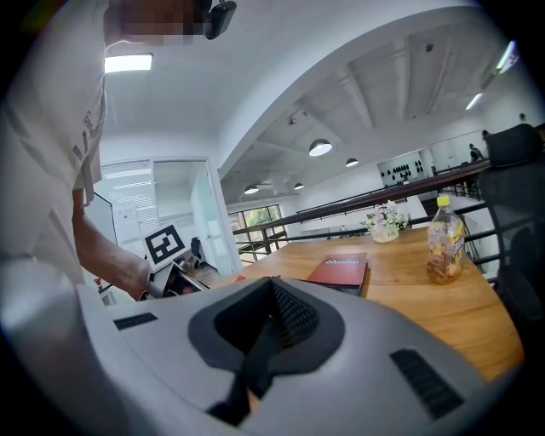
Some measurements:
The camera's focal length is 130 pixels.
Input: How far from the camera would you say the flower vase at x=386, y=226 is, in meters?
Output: Roughly 0.474m.
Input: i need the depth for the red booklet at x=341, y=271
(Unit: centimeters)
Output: It's 37.0cm away.
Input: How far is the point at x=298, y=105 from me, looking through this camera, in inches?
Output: Roughly 102.4in.
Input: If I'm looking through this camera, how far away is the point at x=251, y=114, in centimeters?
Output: Around 136.5cm.
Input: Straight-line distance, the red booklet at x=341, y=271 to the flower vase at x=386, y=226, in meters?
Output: Roughly 0.334m.
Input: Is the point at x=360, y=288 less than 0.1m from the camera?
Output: No
